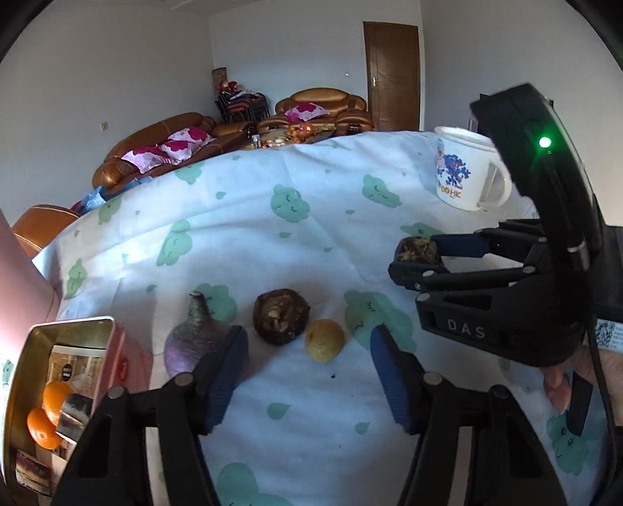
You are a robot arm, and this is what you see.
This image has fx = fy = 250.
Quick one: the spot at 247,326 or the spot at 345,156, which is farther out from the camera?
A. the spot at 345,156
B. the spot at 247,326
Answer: A.
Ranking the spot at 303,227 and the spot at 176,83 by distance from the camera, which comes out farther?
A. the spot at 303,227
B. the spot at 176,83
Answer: B.
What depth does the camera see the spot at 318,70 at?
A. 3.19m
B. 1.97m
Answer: A.
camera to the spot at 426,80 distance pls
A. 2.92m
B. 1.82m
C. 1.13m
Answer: A.
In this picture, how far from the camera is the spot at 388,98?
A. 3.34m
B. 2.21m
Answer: A.
